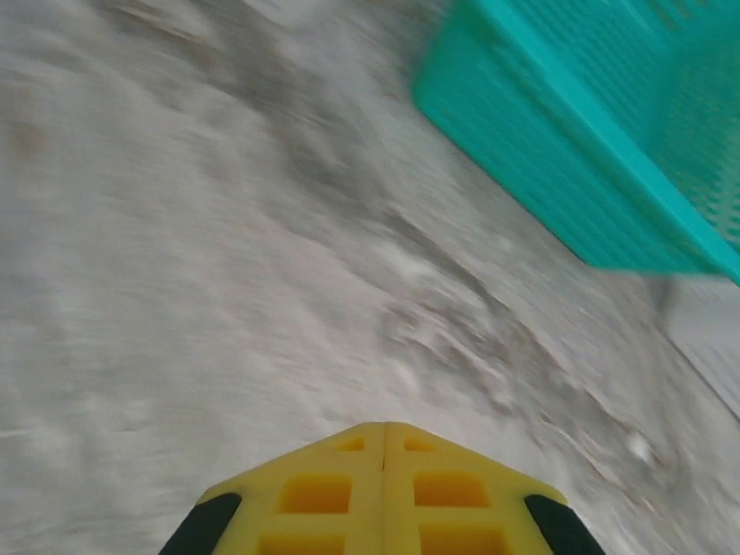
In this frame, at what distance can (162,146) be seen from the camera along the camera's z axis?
8.33 inches

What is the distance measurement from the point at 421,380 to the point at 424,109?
164 mm

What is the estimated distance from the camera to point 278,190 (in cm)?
23.4

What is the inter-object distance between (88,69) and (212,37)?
63mm

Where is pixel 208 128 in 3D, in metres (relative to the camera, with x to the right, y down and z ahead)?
(-0.083, -0.074, 0.224)

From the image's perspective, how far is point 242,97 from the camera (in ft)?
0.77

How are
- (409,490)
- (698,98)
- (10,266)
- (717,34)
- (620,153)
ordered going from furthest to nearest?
(717,34) > (698,98) > (620,153) > (10,266) > (409,490)

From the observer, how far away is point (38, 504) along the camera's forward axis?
0.17m

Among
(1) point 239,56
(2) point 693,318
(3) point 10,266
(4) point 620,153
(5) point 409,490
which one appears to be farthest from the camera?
(2) point 693,318

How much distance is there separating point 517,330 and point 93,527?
0.24 metres

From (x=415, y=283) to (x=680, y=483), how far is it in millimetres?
266

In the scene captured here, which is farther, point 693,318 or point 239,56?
point 693,318

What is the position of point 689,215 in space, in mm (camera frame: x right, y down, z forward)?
(152, -30, 217)

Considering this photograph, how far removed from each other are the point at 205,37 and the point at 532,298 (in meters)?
0.25

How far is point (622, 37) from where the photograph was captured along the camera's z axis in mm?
419

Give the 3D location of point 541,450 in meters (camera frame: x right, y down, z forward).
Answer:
(0.104, 0.107, 0.281)

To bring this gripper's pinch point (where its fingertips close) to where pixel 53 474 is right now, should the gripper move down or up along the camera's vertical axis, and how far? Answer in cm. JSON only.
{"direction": "down", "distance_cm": 3.9}

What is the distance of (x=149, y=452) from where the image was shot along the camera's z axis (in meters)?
0.18

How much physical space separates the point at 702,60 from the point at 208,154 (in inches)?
17.38

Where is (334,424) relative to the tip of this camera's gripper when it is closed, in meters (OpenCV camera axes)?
(-0.021, 0.037, 0.130)

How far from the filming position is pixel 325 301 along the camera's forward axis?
0.23 metres

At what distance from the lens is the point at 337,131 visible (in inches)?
10.16

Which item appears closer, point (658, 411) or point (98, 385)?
point (98, 385)

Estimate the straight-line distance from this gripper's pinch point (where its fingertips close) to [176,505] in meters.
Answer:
0.14

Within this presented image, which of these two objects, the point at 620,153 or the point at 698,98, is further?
the point at 698,98

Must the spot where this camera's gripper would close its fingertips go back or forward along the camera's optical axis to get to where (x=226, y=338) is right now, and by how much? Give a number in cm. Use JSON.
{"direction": "forward", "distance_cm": 11.5}

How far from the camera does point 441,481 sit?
0.07m
